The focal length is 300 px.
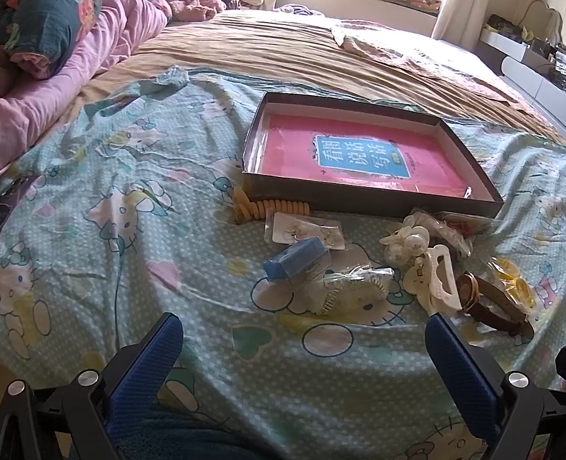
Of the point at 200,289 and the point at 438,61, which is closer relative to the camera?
the point at 200,289

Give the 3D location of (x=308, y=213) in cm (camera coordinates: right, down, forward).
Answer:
(2.5, -1.6, 28.5)

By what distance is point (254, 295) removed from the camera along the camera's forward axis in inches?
9.09

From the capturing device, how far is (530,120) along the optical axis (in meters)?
0.652

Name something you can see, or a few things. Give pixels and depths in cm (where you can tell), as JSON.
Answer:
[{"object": "yellow coil tie", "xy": [264, 207]}, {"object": "brown-strap watch", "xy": [491, 301]}, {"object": "bagged white comb", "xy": [353, 287], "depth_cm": 22.2}, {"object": "blue box", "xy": [298, 258], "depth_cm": 21.5}, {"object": "shallow dark box", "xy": [447, 205], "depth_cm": 28.4}, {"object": "earring card", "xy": [305, 230]}]

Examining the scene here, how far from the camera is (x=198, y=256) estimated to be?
0.821ft

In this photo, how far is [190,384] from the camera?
189mm

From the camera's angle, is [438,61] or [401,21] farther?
[401,21]

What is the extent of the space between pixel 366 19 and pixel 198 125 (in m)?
2.726

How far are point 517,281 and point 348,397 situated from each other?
0.200m

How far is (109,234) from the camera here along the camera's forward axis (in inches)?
10.17

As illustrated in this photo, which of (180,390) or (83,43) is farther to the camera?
(83,43)

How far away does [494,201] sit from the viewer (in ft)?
0.917

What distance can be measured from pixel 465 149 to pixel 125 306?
0.467 metres

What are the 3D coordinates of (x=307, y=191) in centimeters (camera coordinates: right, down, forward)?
(2.3, -3.6, 28.2)

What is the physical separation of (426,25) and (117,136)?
117.02 inches

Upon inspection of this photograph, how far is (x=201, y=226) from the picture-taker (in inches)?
10.81

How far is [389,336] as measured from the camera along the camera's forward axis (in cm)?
20.7
